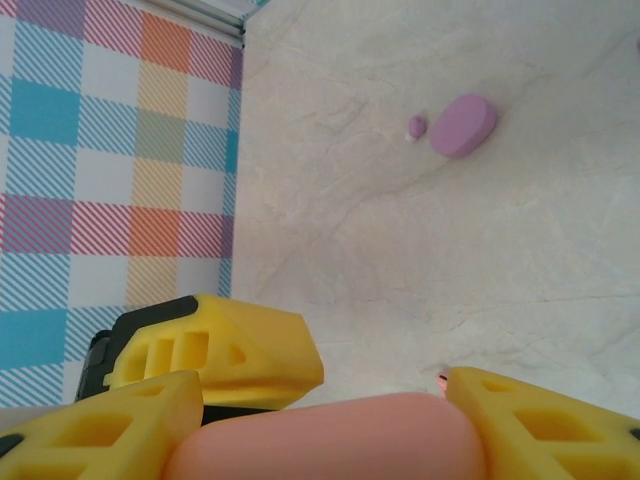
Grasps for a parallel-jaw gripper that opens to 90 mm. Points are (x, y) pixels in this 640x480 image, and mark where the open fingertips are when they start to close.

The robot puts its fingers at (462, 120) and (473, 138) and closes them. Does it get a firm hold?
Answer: No

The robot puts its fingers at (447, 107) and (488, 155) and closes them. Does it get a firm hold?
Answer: Yes

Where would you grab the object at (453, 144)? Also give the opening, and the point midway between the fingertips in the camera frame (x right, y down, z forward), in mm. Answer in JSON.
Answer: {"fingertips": [[442, 170], [483, 83]], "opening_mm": 83, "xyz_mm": [137, -105, 364]}

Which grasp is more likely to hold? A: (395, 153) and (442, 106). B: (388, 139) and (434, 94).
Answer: A

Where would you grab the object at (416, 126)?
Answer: [[406, 127], [432, 134]]

